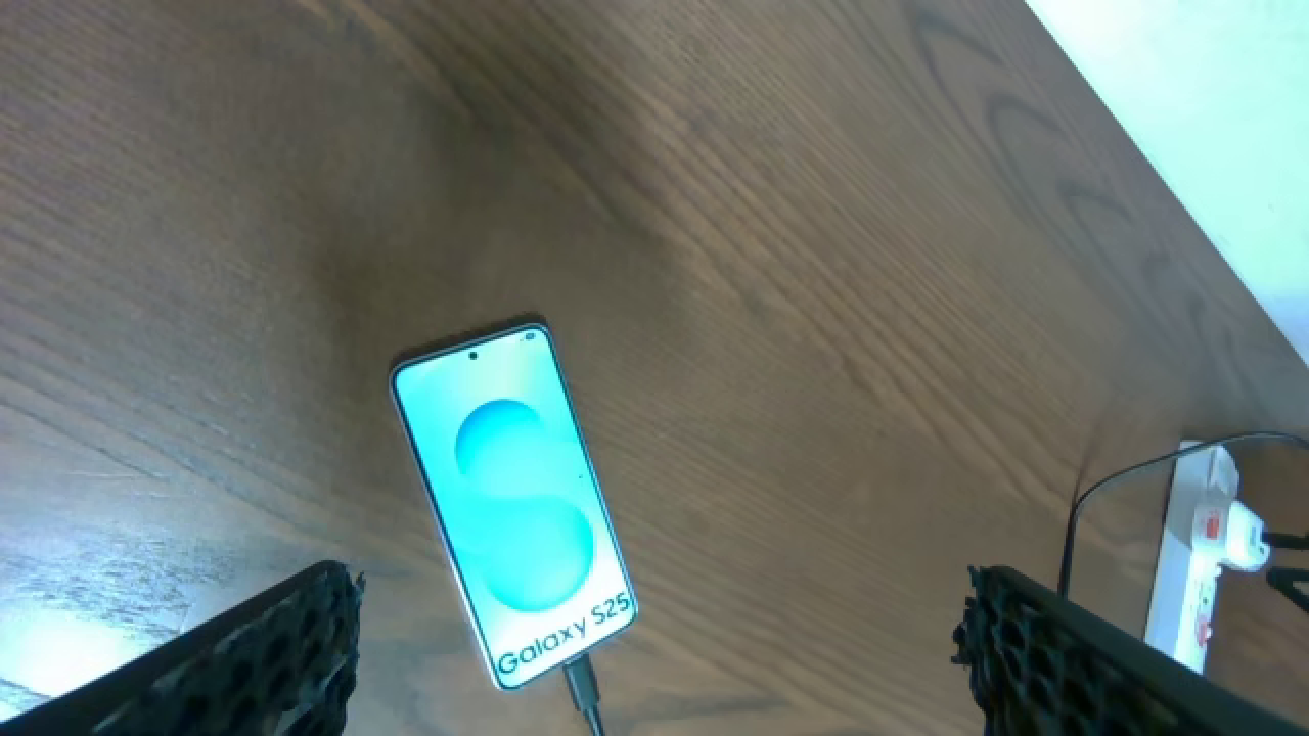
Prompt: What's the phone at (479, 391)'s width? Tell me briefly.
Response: About 68 mm across.

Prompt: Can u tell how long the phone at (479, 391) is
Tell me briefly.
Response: I make the phone at (479, 391) about 146 mm.

